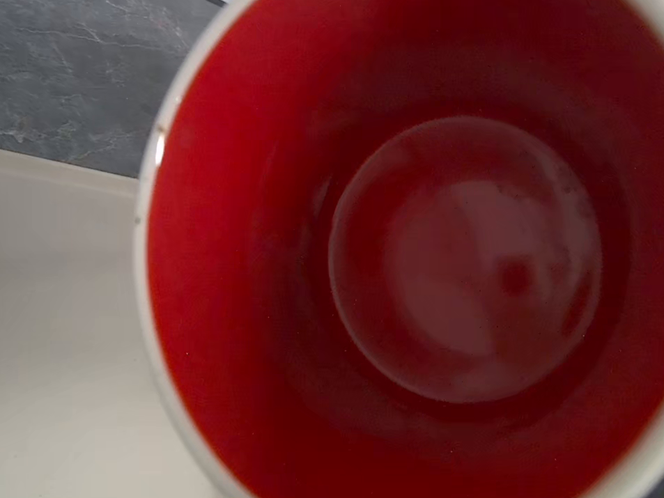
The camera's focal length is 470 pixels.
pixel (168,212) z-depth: 7.4 centimeters
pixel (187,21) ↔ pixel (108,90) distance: 17.3 centimeters
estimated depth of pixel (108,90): 40.0 centimeters
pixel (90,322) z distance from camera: 30.6 centimeters
